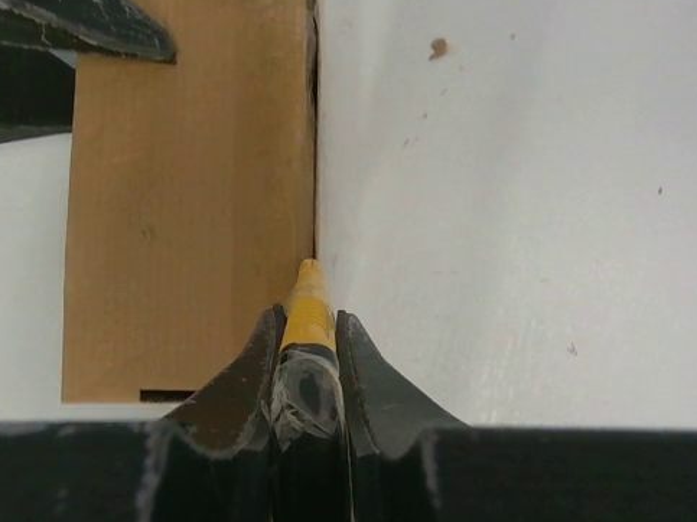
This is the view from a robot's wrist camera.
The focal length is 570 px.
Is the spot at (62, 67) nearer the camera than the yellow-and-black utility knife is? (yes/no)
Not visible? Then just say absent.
No.

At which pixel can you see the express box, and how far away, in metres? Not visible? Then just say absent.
(189, 173), 0.21 metres

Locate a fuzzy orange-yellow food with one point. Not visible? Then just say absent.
absent

